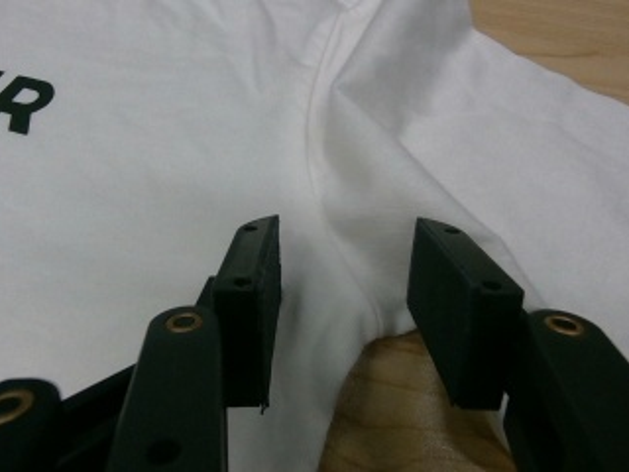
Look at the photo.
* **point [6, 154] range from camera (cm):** 13
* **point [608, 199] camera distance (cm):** 13
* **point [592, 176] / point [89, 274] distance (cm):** 15
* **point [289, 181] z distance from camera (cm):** 12
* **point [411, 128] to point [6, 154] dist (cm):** 13
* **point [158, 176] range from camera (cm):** 12
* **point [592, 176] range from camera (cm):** 14
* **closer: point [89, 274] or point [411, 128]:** point [89, 274]
